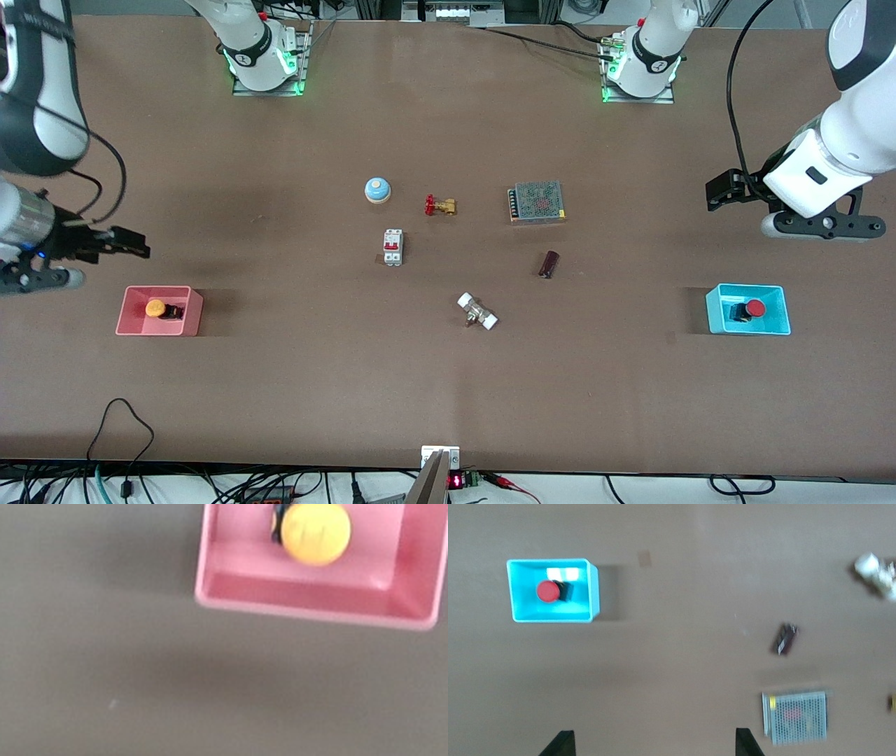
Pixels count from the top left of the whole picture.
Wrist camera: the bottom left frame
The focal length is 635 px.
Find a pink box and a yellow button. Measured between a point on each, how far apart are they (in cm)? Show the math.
Pink box: pixel (437, 536), depth ~ 37.4 cm
Yellow button: pixel (316, 529), depth ~ 35.6 cm
Gap in the image plane ~ 7.6 cm
Depth gap = 37.4 - 35.6 = 1.8 cm
Distance = sqrt(gap in the image plane**2 + depth gap**2) = sqrt(7.6**2 + 1.8**2) = 7.8 cm
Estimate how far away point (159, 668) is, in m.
0.46
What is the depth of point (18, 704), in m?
0.47
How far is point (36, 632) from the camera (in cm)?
46.2
